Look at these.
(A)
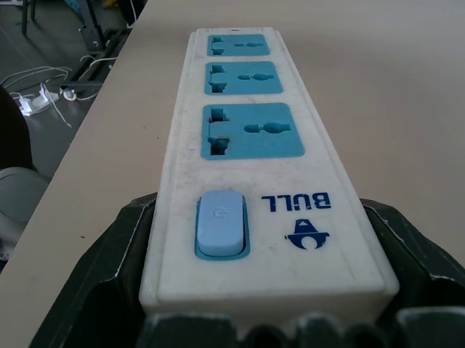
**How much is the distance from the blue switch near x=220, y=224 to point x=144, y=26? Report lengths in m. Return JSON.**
{"answer_m": 0.28}

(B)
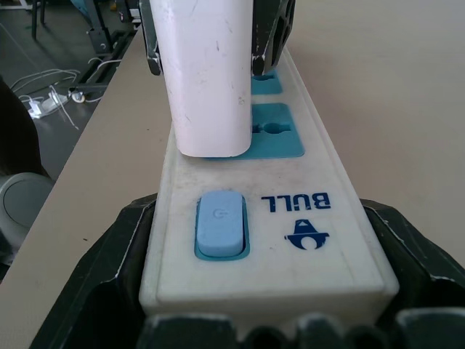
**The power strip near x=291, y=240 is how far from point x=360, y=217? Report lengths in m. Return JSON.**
{"answer_m": 0.02}

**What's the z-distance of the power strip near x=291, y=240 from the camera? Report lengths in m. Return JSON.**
{"answer_m": 0.07}

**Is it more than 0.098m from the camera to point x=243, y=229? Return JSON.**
{"answer": false}

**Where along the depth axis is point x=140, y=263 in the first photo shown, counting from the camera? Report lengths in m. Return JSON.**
{"answer_m": 0.07}

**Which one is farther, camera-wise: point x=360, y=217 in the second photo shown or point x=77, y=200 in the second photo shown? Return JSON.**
{"answer": "point x=77, y=200 in the second photo shown"}

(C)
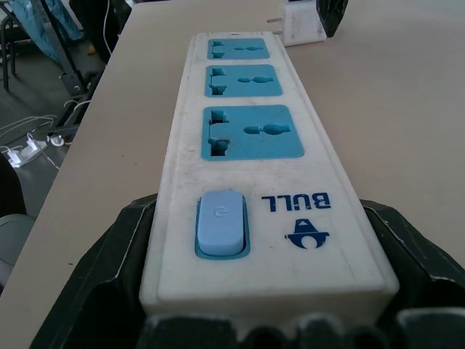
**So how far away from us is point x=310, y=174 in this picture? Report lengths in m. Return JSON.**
{"answer_m": 0.08}

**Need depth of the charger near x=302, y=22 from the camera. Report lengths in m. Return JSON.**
{"answer_m": 0.25}

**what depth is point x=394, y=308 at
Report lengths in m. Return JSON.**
{"answer_m": 0.06}

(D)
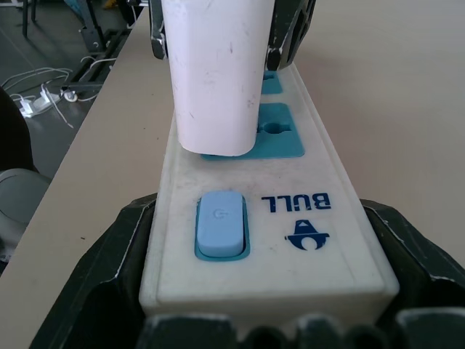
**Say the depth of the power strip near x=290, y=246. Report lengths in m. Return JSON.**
{"answer_m": 0.07}

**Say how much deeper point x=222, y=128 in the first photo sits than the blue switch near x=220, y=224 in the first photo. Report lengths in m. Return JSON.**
{"answer_m": 0.03}

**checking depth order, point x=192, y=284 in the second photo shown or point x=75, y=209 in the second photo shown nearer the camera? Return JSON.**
{"answer": "point x=192, y=284 in the second photo shown"}

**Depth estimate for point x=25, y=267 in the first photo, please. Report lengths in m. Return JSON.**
{"answer_m": 0.10}

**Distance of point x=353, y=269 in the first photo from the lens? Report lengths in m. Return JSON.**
{"answer_m": 0.06}

